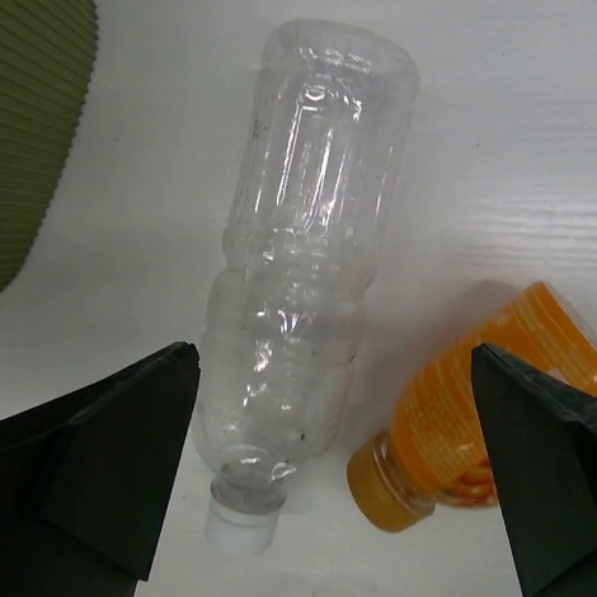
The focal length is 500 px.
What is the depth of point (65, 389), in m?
0.241
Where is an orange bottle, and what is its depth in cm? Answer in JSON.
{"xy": [429, 460], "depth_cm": 18.2}
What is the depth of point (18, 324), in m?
0.240
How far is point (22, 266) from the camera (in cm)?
23.7
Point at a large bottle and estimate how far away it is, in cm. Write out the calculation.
Location: (337, 85)
Edge pixels: (231, 550), (350, 27)
Span in the image = √((350 − 231)² + (550 − 27)²) = 536 px
Real span ≈ 20.7 cm
Depth = focal length × real span ÷ span in the image = 500 × 20.7 ÷ 536 = 19.3 cm
